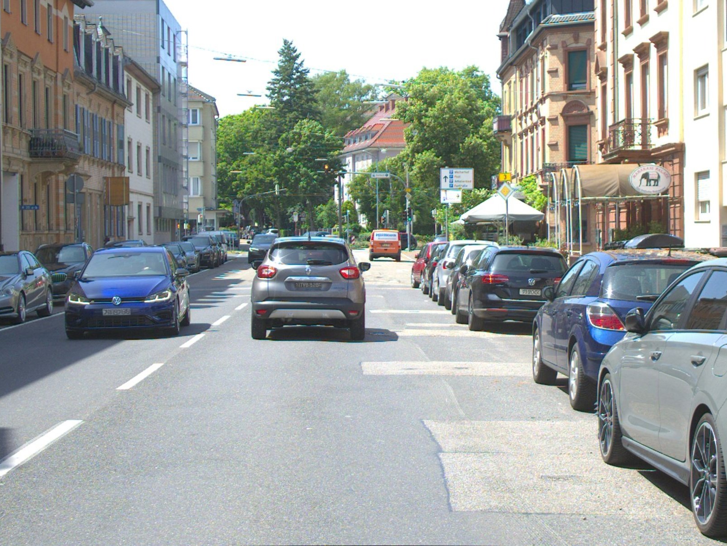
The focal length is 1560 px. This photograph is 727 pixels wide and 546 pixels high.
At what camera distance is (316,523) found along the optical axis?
8509 mm

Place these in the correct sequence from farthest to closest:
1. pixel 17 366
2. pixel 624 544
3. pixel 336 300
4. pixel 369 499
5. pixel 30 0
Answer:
pixel 30 0 > pixel 336 300 > pixel 17 366 > pixel 369 499 > pixel 624 544

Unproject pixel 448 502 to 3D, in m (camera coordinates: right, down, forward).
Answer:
(0.51, 1.37, 9.36)

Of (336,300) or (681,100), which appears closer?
(336,300)

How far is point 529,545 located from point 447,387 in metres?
8.65

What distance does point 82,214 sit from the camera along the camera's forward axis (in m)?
59.7

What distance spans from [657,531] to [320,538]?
1950 millimetres

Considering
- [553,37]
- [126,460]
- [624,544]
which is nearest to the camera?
[624,544]

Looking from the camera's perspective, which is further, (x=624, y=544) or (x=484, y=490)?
(x=484, y=490)

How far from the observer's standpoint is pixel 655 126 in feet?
159

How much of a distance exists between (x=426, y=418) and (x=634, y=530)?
17.0ft

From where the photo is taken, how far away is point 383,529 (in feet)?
27.8

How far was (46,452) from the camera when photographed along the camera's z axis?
11168 millimetres

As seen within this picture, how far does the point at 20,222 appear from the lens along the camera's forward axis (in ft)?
163

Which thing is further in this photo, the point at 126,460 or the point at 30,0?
the point at 30,0

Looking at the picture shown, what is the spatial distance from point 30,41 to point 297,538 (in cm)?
4354

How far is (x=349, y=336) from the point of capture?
1000 inches

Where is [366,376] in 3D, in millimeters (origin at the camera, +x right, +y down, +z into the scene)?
(33, 1186, 18003)

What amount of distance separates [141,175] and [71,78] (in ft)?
59.8

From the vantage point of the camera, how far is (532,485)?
10.0 meters

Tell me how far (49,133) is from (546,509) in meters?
46.9

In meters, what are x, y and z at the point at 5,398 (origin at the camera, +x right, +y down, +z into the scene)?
(-3.58, 1.24, 15.56)

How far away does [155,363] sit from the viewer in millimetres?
19287
